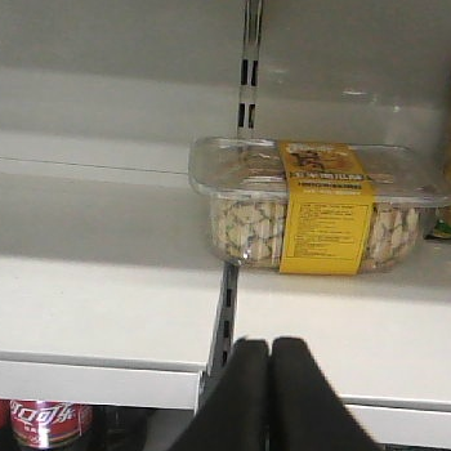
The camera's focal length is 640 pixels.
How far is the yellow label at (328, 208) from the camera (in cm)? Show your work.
Real size ~ 7.3 cm
Opposite edges: (287, 208), (373, 208)
Size in the image = 373 - 287 = 86 px
Distance = focal length * real size / size in the image = 640 * 7.3 / 86 = 54.3 cm
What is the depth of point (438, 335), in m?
0.515
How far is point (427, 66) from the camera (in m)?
0.700
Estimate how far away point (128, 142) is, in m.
0.742
